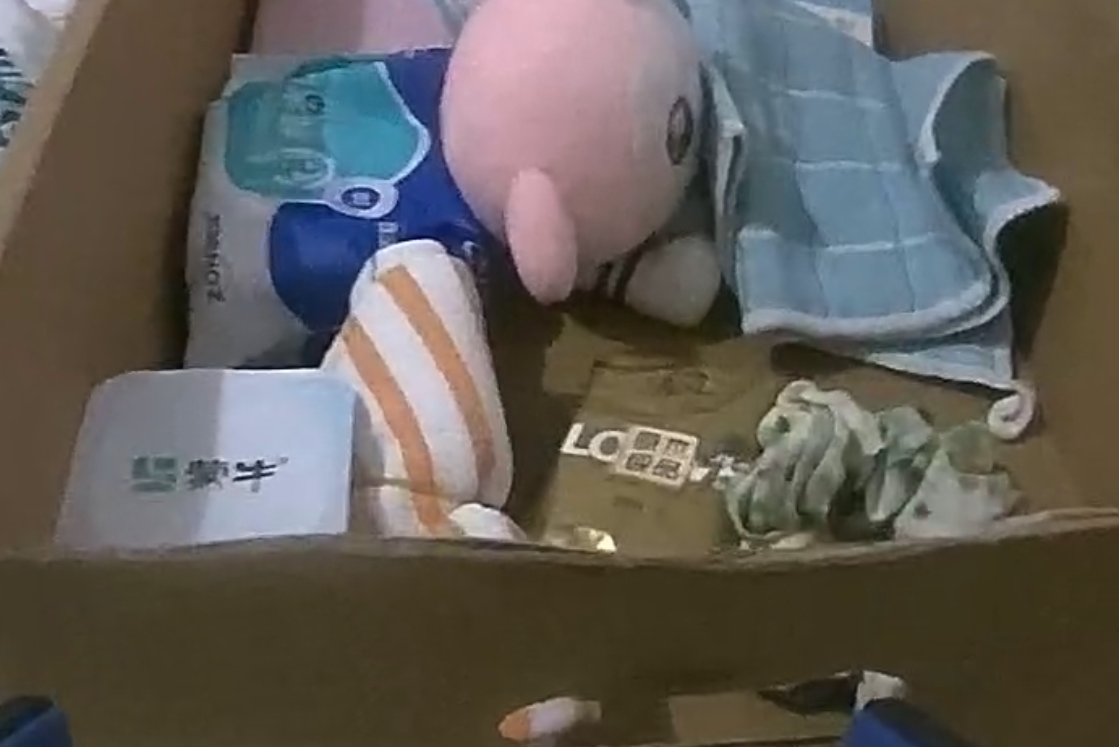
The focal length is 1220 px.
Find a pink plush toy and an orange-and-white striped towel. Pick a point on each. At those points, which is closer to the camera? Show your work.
Pink plush toy: pixel (575, 86), depth ≈ 33.4 cm
Orange-and-white striped towel: pixel (413, 349), depth ≈ 29.4 cm
Comparison: 29.4 < 33.4
Closer: orange-and-white striped towel
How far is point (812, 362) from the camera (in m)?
0.370
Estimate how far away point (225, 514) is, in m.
0.269
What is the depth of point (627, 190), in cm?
34.3
